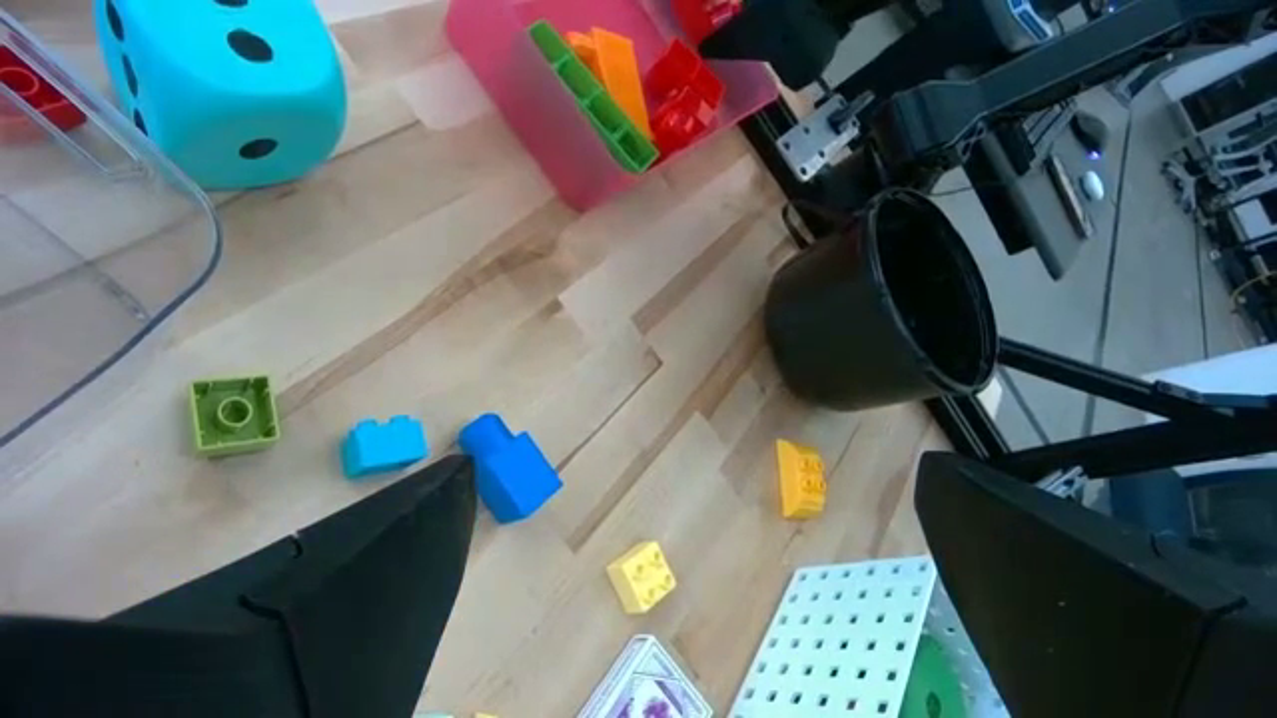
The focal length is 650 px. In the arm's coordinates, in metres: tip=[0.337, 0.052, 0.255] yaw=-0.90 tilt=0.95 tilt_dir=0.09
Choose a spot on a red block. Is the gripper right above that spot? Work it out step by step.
Red block: at (36, 92)
Where the gripper would land: (328, 579)
Error right in the picture: about -0.157 m
Error up in the picture: about 0.193 m
Picture right, in the arm's axes = (cos(yaw), sin(yaw)) = (cos(-0.90), sin(-0.90)) = (0.622, -0.783)
Picture up, in the arm's axes = (-sin(yaw), cos(yaw)) = (0.783, 0.622)
Move = error right * picture right + error up * picture up = -0.157 * (0.622, -0.783) + 0.193 * (0.783, 0.622) = (0.053, 0.243) m
Goal = tip + move = (0.337, 0.052) + (0.053, 0.243) = (0.390, 0.295) m
Distance to move = sqrt(0.053^2 + 0.243^2) = 0.249 m
Lined up (within 0.02 m)? 0.249 >= 0.02, so no
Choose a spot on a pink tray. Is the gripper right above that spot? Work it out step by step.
Pink tray: at (489, 38)
Where the gripper would land: (328, 579)
Error right in the picture: about 0.032 m
Error up in the picture: about 0.342 m
Picture right, in the arm's axes = (cos(yaw), sin(yaw)) = (cos(-0.90), sin(-0.90)) = (0.622, -0.783)
Picture up, in the arm's axes = (-sin(yaw), cos(yaw)) = (0.783, 0.622)
Move = error right * picture right + error up * picture up = 0.032 * (0.622, -0.783) + 0.342 * (0.783, 0.622) = (0.288, 0.188) m
Goal = tip + move = (0.337, 0.052) + (0.288, 0.188) = (0.625, 0.240) m
Distance to move = sqrt(0.288^2 + 0.188^2) = 0.344 m
Lined up (within 0.02 m)? 0.344 >= 0.02, so no
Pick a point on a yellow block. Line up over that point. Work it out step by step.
Yellow block: at (801, 465)
Where the gripper would land: (328, 579)
Error right in the picture: about 0.336 m
Error up in the picture: about 0.102 m
Picture right, in the arm's axes = (cos(yaw), sin(yaw)) = (cos(-0.90), sin(-0.90)) = (0.622, -0.783)
Picture up, in the arm's axes = (-sin(yaw), cos(yaw)) = (0.783, 0.622)
Move = error right * picture right + error up * picture up = 0.336 * (0.622, -0.783) + 0.102 * (0.783, 0.622) = (0.289, -0.200) m
Goal = tip + move = (0.337, 0.052) + (0.289, -0.200) = (0.626, -0.148) m
Distance to move = sqrt(0.289^2 + (-0.200)^2) = 0.351 m
Lined up before the move (within 0.02 m)? 0.351 >= 0.02, so no
